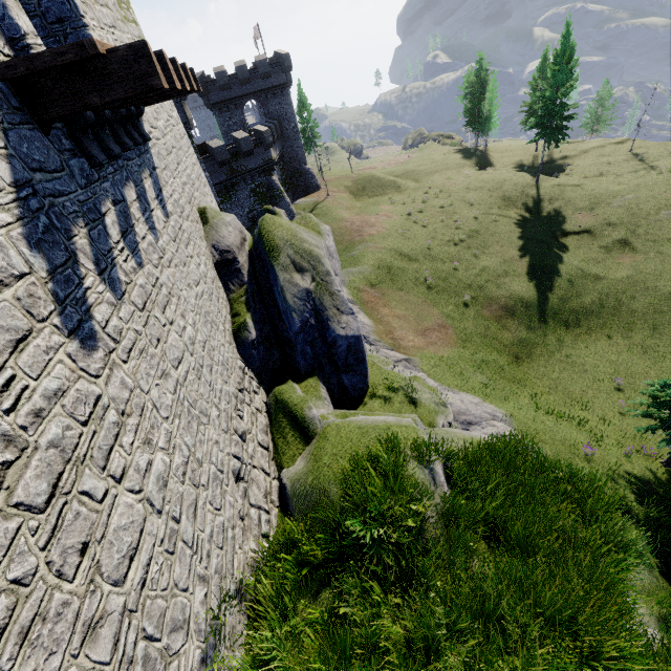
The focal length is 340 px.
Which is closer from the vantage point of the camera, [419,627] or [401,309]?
[419,627]

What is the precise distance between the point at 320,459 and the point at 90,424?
554 cm

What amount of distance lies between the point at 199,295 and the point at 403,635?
8409 millimetres

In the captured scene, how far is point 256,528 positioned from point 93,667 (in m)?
4.59

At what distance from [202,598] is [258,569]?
6.55 ft

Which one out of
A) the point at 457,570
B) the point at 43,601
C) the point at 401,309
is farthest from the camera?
the point at 401,309

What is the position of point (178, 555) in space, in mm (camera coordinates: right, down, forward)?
(-2139, 2997, 4578)

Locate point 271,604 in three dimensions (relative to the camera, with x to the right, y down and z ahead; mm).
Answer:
(-1065, 4443, 5543)

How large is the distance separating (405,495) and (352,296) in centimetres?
2019

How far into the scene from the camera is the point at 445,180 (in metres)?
46.4

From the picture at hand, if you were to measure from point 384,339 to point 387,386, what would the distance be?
31.8ft

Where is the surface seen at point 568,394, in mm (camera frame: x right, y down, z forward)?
(15634, 3970, 22484)

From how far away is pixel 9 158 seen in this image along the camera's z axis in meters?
3.86

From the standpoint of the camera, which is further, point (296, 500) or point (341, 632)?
point (296, 500)

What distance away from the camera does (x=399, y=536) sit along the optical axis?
575 cm

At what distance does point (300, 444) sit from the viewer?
31.3 feet

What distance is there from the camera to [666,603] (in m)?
11.0

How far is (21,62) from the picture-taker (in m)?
4.04

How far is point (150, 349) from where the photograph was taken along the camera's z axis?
5.61m

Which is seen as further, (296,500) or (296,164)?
(296,164)

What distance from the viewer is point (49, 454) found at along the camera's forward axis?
3145 mm

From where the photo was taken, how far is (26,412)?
120 inches

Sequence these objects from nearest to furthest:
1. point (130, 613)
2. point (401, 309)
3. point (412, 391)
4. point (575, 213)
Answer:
point (130, 613) < point (412, 391) < point (401, 309) < point (575, 213)
